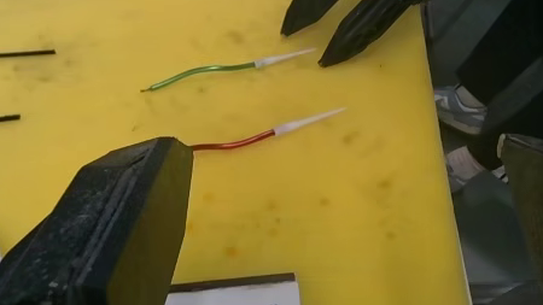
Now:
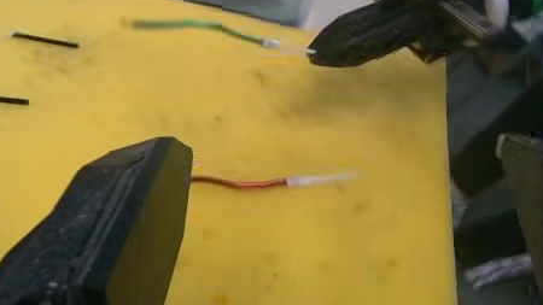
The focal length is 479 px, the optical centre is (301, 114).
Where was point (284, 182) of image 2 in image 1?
[272, 133]
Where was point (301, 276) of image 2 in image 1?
[301, 215]
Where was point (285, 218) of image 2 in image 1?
[278, 166]
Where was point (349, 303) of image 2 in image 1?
[349, 229]
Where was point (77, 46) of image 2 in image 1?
[54, 52]
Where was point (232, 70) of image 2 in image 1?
[207, 38]
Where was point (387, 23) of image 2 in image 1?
moved
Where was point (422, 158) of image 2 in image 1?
[405, 79]
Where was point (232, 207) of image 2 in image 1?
[227, 168]
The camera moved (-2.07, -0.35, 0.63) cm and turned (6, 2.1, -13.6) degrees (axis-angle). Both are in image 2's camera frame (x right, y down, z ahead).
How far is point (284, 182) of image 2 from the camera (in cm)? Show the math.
Same point in image 1: (272, 133)
Lens distortion: small
Corrected for the turn = (272, 133) rotated by (-6, -2.1, 13.6) degrees = (244, 174)
Disparity in x = 244 - 284 = -40 px
Pixels from centre = 244 - 301 = -57 px
Depth = (focal length * move right - pixels from centre * move ahead) / disparity = (479 * (-2.07) - (-57) * 0.63) / (-40) = (-991.53 - (-35.91)) / (-40) = -955.62 / (-40) = 23.9 cm
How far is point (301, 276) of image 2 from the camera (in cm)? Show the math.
Same point in image 1: (301, 215)
Lens distortion: small
Corrected for the turn = (301, 215) rotated by (-6, -2.1, 13.6) degrees = (253, 263)
Disparity in x = 253 - 301 = -48 px
Pixels from centre = 253 - 301 = -48 px
Depth = (focal length * move right - pixels from centre * move ahead) / disparity = (479 * (-2.07) - (-48) * 0.63) / (-48) = (-991.53 - (-30.24)) / (-48) = -961.29 / (-48) = 20.0 cm
